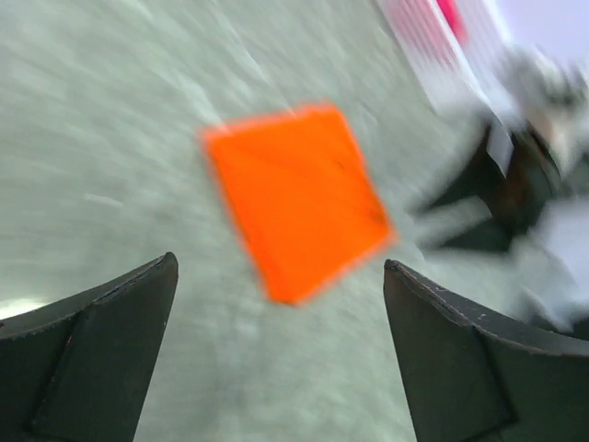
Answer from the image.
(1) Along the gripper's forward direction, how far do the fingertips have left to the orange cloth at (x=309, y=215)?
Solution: Roughly 18.7 centimetres
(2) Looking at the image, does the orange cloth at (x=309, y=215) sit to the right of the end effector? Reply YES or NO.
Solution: YES
